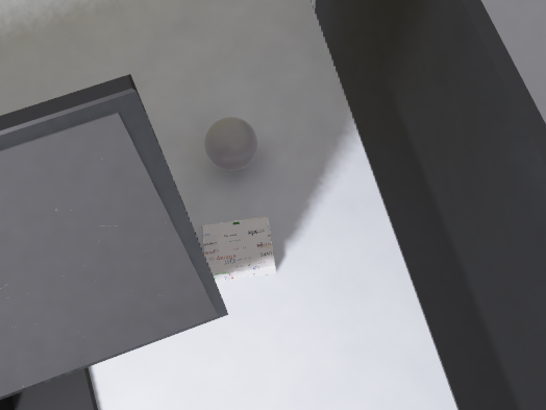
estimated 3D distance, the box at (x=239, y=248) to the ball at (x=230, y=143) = 12 centimeters
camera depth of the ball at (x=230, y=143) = 65 centimeters
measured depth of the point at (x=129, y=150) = 22 centimeters
